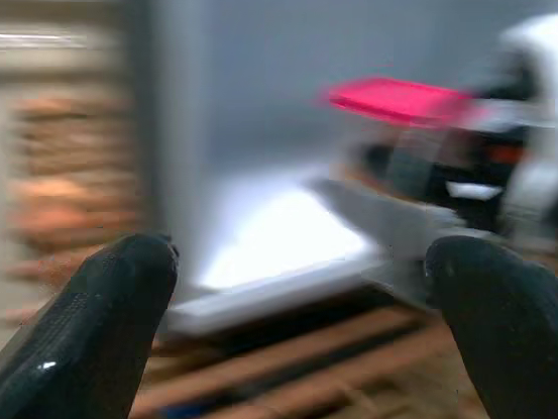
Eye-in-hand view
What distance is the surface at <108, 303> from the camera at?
6.6cm.
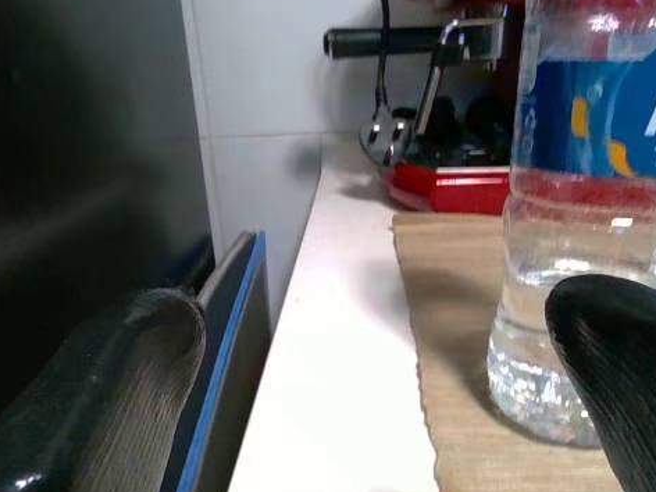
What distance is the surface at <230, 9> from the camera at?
62.8cm.
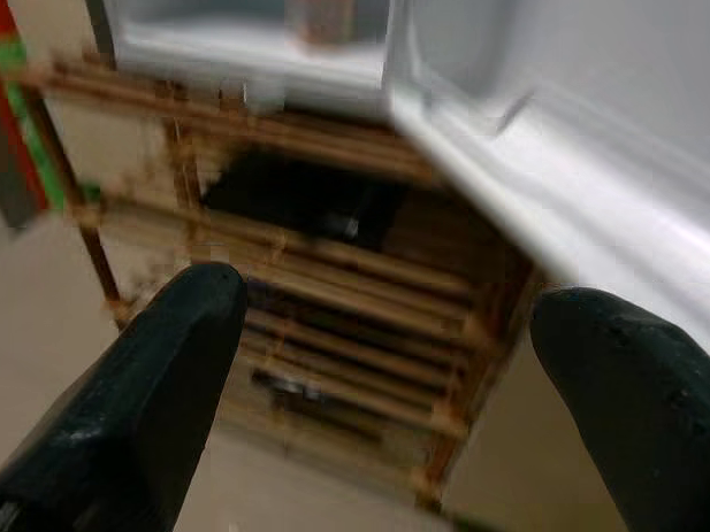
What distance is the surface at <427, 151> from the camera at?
27.3cm.
